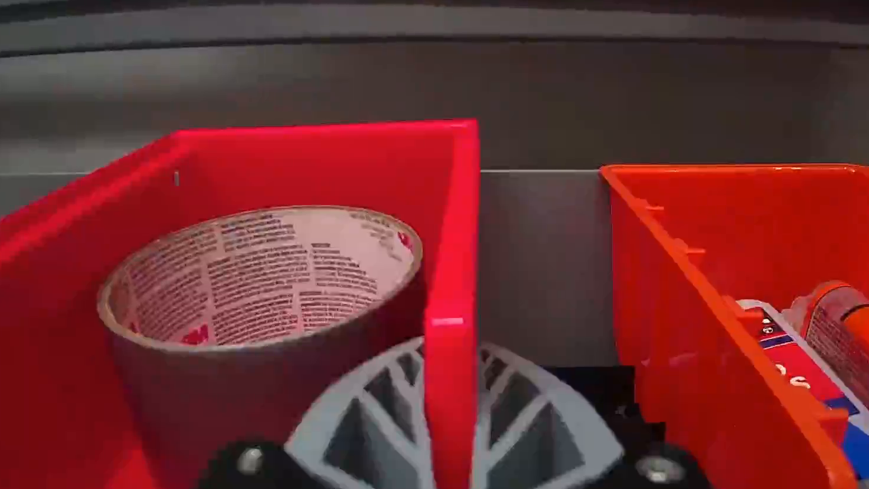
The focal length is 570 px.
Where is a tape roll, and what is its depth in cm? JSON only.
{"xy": [239, 315], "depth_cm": 17.9}
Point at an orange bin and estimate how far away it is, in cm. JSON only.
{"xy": [758, 210], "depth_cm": 20.0}
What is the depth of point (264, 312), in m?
0.182
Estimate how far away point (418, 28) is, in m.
0.221
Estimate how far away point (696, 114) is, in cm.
34.2
